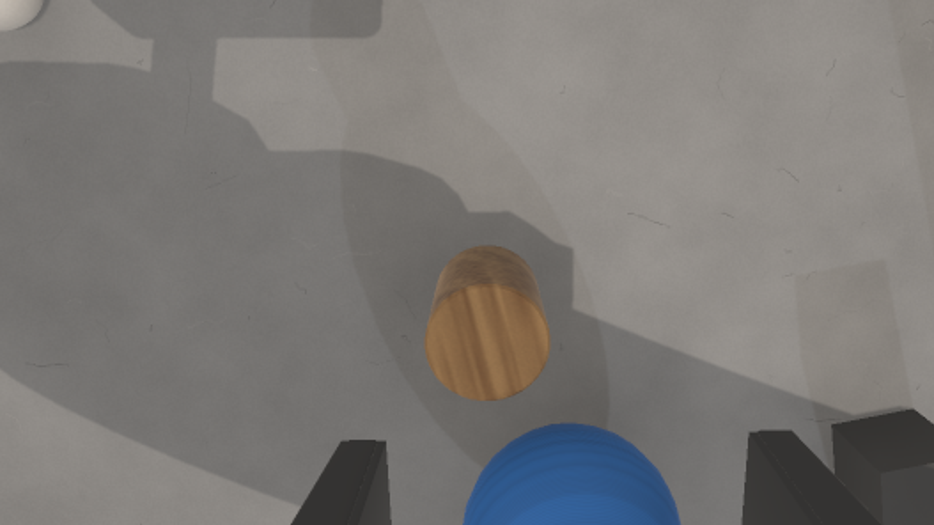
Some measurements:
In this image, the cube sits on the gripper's right.
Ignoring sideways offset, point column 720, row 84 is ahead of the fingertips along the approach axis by 0.104 m.
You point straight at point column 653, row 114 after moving 0.035 m right and 0.061 m up.
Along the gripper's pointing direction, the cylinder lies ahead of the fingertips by 0.059 m.
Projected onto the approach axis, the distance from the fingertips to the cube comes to 0.076 m.
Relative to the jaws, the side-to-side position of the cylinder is 0.016 m left.
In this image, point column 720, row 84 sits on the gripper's right.
